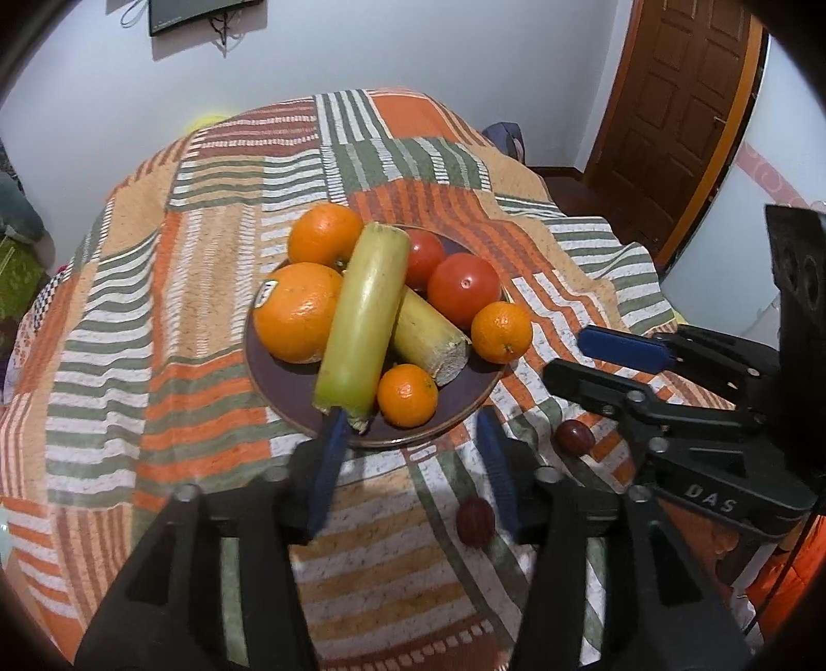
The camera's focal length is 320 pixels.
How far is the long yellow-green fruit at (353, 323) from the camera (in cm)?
17.1
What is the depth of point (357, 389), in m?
0.156
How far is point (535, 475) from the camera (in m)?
0.078
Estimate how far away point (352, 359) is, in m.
0.158
